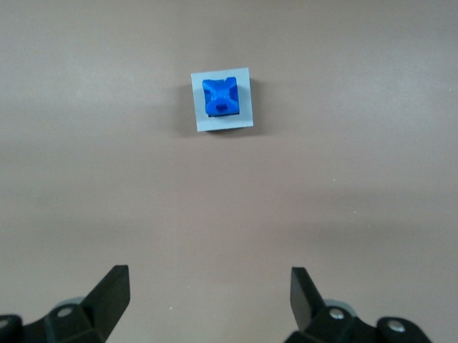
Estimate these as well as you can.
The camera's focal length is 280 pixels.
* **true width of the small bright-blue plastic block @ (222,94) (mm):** 50
